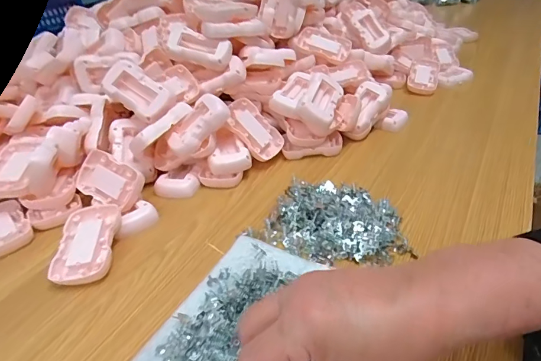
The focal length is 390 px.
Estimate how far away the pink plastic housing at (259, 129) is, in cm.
54.4
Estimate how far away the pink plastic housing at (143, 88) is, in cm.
51.4
